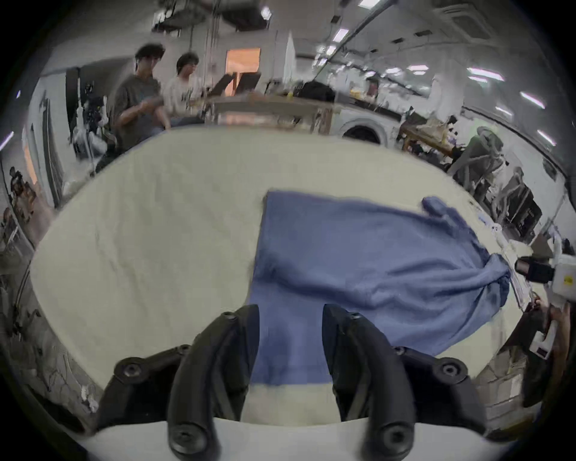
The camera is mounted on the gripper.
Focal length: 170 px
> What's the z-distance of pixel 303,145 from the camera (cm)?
62.7 cm.
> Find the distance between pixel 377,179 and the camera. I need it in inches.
18.6 in.
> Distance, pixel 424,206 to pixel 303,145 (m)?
0.490 m.
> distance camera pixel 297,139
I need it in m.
0.699 m.
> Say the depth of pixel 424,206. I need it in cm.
38.6 cm.
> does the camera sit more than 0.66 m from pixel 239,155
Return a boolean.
False
